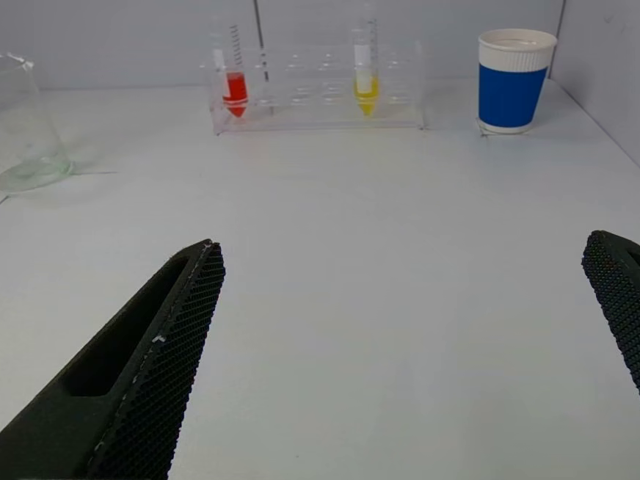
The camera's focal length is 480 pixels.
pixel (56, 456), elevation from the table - 15.0cm
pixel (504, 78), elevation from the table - 6.0cm
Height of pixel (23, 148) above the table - 3.6cm
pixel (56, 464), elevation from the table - 15.0cm
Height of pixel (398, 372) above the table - 0.0cm
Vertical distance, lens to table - 21.0cm
